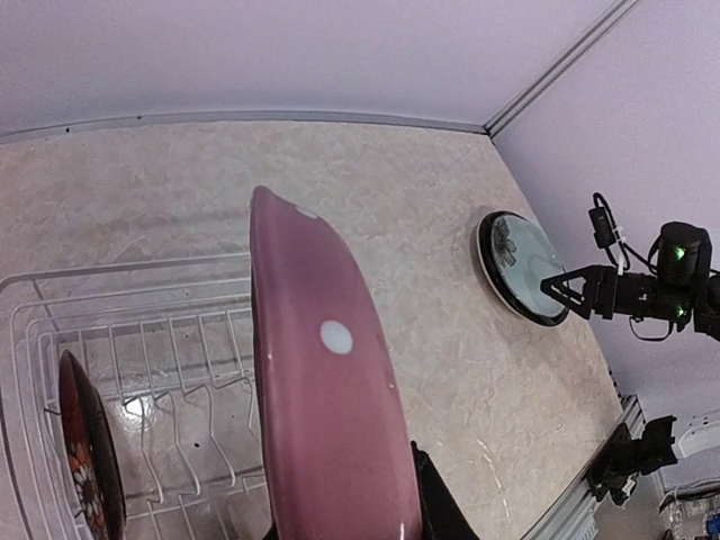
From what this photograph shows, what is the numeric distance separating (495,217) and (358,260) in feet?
0.909

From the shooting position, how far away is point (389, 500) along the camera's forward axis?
0.213 ft

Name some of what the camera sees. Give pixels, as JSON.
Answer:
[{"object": "dark red plate", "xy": [83, 450]}]

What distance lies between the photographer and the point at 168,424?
324 millimetres

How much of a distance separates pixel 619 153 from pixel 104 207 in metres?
0.905

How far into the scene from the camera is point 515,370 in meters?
0.575

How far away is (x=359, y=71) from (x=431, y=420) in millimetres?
527

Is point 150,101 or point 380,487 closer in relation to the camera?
point 380,487

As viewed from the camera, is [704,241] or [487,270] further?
[487,270]

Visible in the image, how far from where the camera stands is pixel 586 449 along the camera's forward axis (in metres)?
0.584

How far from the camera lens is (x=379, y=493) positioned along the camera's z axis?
0.065 m

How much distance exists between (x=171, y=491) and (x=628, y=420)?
86.3cm

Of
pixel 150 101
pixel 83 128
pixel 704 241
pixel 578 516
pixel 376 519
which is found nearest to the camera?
pixel 376 519

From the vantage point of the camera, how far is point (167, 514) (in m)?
0.284

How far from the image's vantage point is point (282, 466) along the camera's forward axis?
63mm

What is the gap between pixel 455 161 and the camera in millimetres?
742

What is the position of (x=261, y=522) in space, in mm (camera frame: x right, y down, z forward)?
(-96, 242, 322)

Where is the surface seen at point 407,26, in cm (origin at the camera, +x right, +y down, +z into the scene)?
(7.0, -37.0, 52.2)
